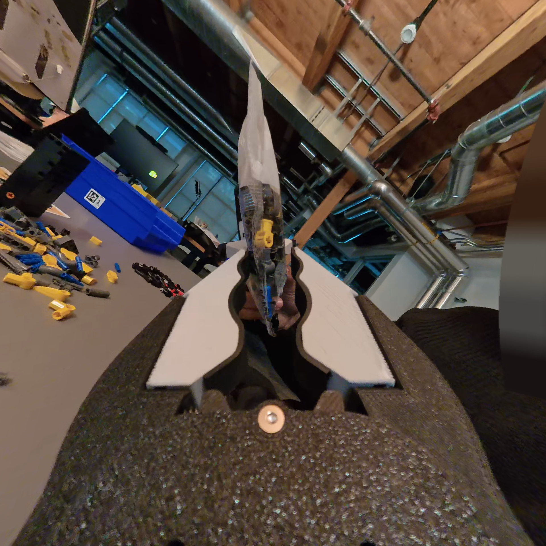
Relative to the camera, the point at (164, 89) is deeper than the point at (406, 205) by 226cm.
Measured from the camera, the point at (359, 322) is 8cm away.
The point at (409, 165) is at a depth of 324cm.
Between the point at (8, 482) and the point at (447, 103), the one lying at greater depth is the point at (447, 103).
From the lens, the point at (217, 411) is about 6cm away.
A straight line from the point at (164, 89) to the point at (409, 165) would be 511cm long.
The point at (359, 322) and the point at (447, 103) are 285cm apart.
